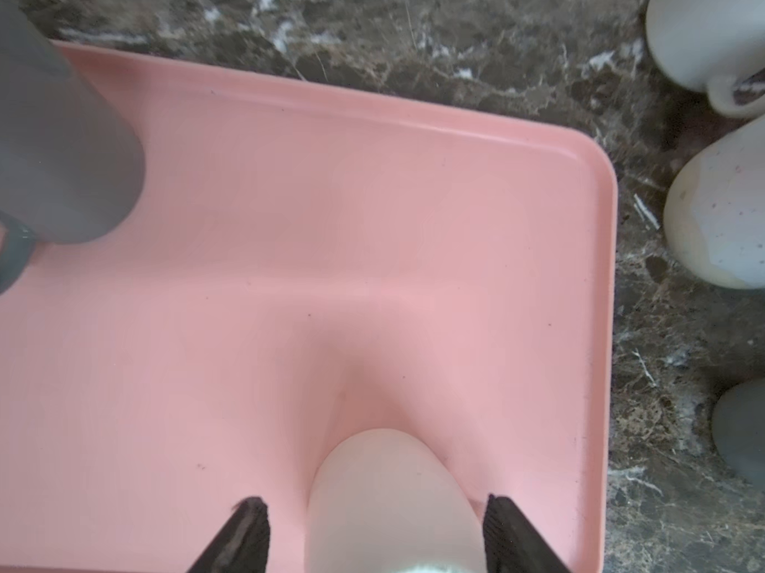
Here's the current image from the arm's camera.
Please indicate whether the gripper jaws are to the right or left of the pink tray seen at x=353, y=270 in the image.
right
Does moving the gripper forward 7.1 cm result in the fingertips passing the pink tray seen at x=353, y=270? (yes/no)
No.
